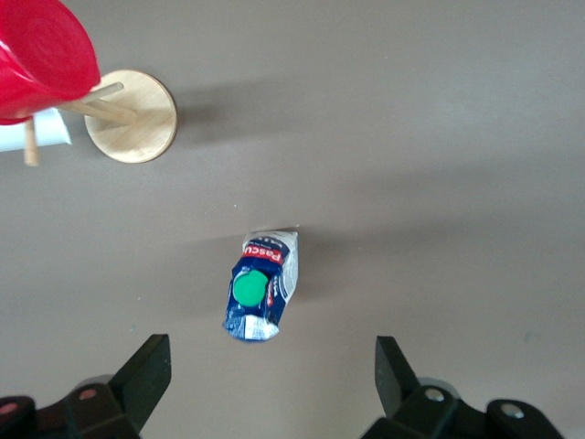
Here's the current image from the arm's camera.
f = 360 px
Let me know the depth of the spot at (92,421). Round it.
9 cm
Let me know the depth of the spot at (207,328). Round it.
56 cm
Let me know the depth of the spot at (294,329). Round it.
56 cm
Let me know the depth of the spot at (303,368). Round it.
57 cm
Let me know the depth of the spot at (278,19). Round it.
47 cm
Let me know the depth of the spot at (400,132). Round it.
50 cm
